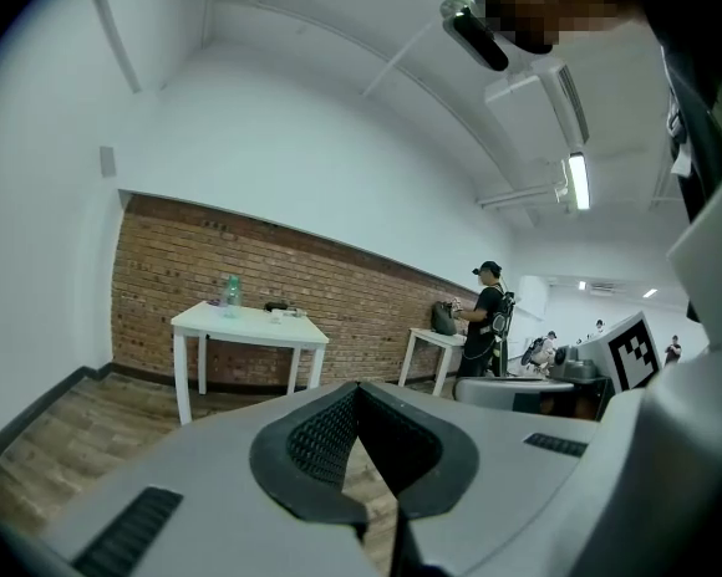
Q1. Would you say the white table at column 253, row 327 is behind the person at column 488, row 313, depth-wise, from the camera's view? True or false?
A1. False.

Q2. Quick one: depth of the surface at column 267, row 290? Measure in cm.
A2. 137.0 cm.

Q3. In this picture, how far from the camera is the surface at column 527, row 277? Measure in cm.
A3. 334.2 cm.

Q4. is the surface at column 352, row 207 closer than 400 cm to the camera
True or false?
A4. True.

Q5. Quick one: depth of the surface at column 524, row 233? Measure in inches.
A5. 128.3 in.

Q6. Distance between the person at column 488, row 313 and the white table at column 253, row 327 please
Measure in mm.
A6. 1866 mm.

